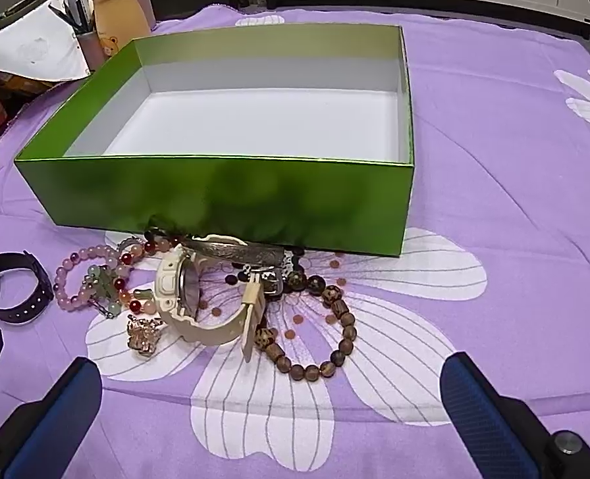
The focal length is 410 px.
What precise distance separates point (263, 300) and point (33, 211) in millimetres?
247

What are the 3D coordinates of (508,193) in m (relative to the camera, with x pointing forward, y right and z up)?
(0.278, 0.163, 0.036)

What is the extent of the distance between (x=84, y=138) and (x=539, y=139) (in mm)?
415

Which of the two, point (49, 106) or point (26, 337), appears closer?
point (26, 337)

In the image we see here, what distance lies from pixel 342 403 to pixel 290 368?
3.3 centimetres

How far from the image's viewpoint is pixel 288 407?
0.644ft

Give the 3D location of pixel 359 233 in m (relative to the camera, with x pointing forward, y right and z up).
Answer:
(0.239, 0.038, 0.003)

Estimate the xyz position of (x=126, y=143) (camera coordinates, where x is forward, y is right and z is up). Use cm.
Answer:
(35.8, -16.1, 9.3)

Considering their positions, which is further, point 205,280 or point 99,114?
point 99,114

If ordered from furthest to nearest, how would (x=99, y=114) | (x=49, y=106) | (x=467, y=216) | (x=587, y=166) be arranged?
(x=49, y=106) → (x=99, y=114) → (x=587, y=166) → (x=467, y=216)

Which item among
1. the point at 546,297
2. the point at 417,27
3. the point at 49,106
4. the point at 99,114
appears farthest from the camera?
the point at 417,27

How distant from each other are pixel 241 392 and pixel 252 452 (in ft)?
0.111

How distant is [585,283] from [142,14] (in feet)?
1.827

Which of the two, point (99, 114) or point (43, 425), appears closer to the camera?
point (43, 425)

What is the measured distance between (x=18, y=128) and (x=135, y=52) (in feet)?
0.675

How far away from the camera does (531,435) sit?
69mm

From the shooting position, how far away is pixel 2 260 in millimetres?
260

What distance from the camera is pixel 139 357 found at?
220mm

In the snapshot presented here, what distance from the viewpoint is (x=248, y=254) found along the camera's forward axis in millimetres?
226

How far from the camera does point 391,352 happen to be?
21.1 centimetres

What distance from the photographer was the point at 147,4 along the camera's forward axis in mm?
544

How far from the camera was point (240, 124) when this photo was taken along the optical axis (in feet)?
1.171

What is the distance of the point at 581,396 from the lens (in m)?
0.175
